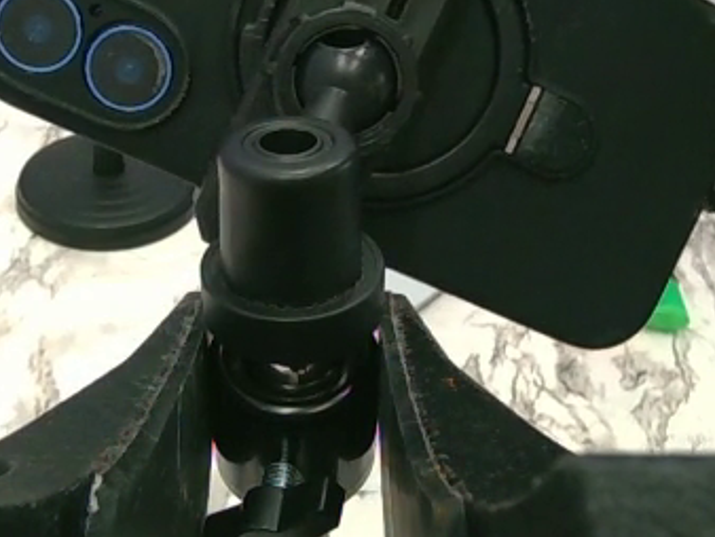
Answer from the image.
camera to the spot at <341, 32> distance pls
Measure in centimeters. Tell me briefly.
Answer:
Maybe 13.1 centimeters.
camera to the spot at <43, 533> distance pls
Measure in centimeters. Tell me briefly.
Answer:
Maybe 5.1 centimeters.
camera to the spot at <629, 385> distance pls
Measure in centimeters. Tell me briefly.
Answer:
Maybe 44.6 centimeters.
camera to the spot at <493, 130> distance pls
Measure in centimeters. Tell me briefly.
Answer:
Maybe 16.0 centimeters.
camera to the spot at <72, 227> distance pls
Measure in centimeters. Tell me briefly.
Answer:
Maybe 47.2 centimeters.
